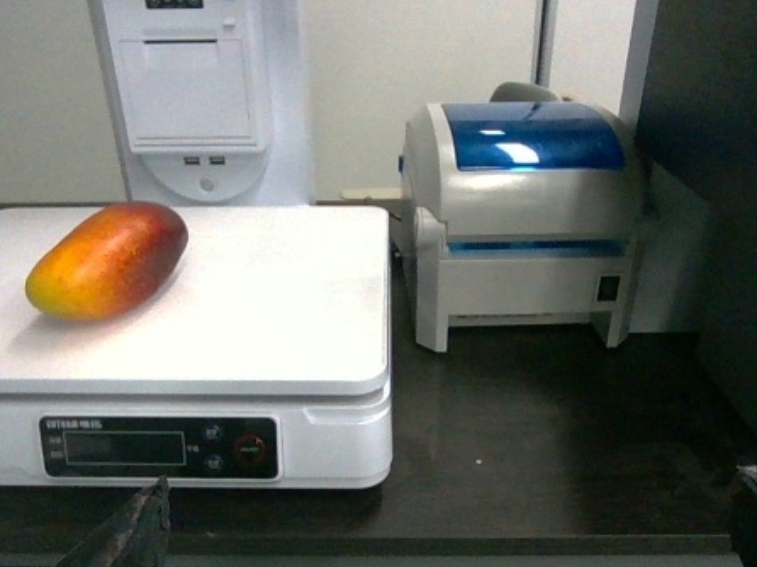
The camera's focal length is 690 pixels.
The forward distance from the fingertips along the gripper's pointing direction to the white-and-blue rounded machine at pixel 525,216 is 0.41 meters.
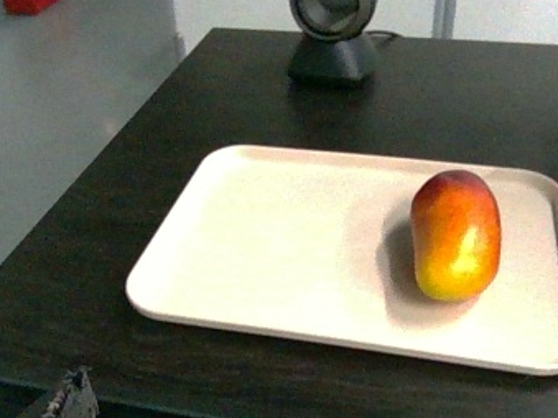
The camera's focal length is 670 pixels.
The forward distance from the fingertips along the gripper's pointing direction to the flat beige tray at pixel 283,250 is 0.35 meters.
